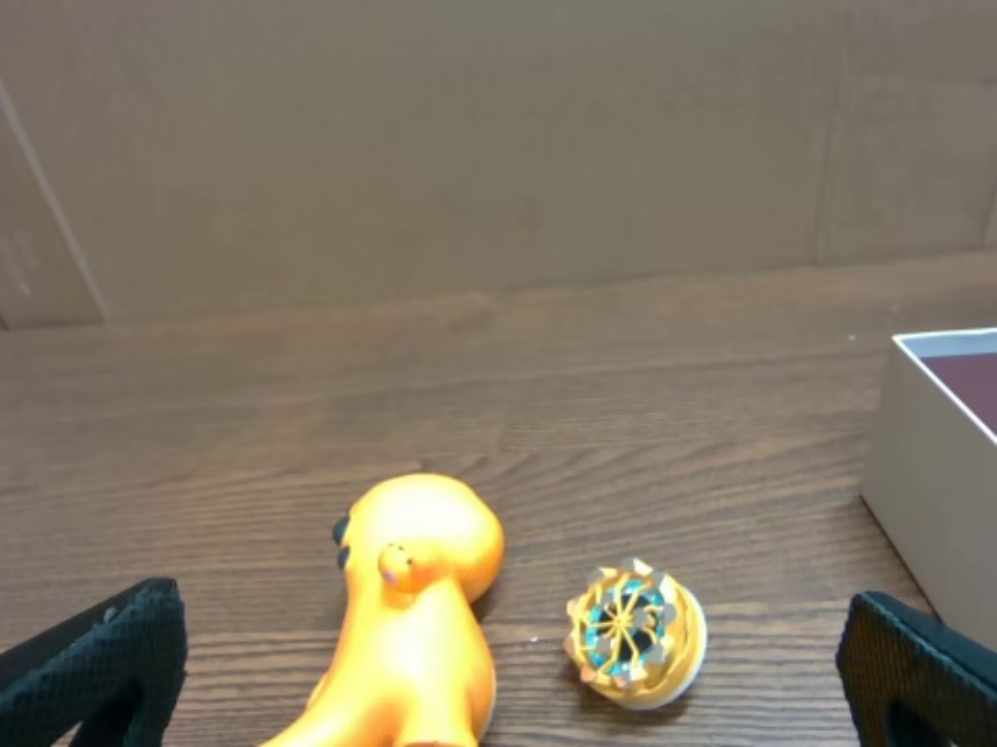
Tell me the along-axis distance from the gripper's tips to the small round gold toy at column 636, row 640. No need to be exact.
~11 cm
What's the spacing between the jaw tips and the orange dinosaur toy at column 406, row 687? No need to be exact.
~13 cm
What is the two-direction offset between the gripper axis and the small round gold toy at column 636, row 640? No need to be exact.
right 4 cm / down 12 cm
